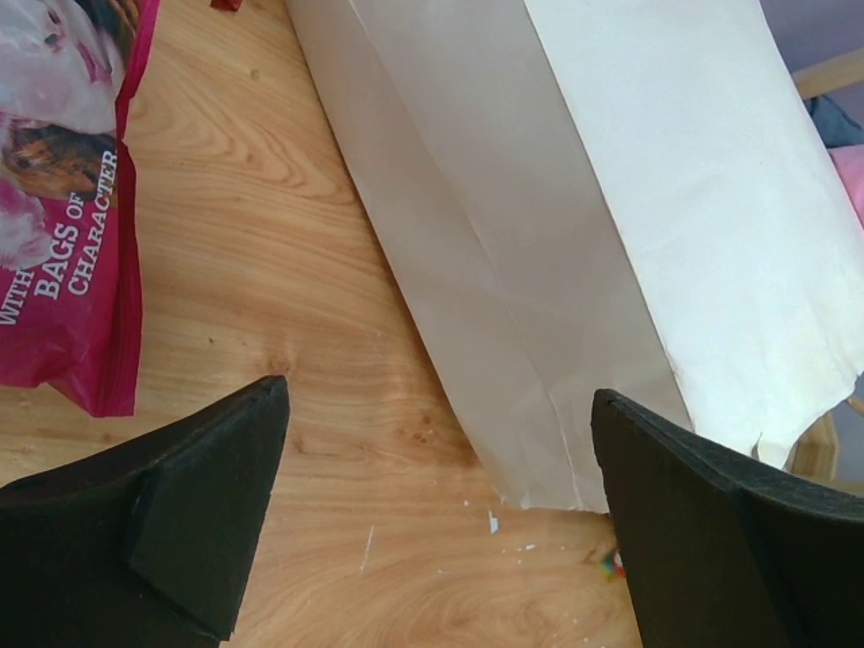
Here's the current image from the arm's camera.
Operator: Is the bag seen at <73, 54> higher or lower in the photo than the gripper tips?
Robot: higher
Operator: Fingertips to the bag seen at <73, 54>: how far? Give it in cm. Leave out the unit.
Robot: 14.5
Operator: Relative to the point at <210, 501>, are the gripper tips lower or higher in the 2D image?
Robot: higher
